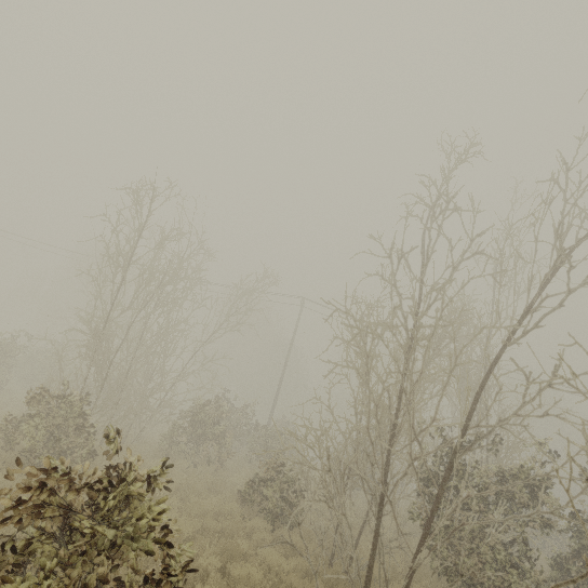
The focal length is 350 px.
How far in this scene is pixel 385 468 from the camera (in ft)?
24.0

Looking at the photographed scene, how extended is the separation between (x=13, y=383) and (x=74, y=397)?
18.1 meters

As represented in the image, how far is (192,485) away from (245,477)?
523cm

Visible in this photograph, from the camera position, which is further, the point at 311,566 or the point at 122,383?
the point at 122,383

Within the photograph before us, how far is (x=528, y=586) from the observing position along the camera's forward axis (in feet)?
26.3

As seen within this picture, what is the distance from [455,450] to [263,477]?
776 cm

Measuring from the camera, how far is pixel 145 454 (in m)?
16.0

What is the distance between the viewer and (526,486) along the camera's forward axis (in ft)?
29.1

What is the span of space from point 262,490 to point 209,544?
7.89ft

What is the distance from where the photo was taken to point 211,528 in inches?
376

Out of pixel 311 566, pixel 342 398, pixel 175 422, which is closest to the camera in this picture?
pixel 311 566

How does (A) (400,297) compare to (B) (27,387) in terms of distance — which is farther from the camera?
(B) (27,387)

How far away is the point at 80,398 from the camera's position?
432 inches

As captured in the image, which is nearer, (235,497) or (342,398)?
(235,497)

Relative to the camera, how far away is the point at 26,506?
11.1 ft

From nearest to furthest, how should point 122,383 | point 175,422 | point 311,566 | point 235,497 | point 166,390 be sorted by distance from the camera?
point 311,566 → point 235,497 → point 122,383 → point 166,390 → point 175,422

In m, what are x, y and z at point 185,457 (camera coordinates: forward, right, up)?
(16.50, -5.06, -7.72)

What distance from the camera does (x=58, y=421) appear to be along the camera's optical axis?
10.1 meters

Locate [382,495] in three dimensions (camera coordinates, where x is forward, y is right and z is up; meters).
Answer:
(7.19, 1.82, -4.17)
